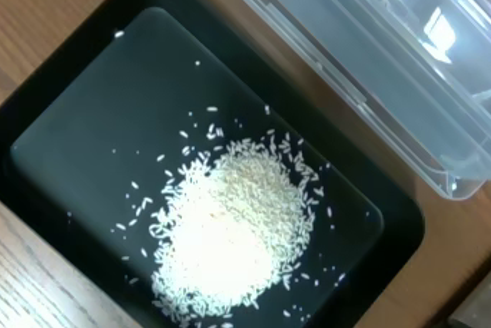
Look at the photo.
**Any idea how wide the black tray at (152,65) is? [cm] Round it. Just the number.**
20

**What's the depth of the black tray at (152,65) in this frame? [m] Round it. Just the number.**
0.35

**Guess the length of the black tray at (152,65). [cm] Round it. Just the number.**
29

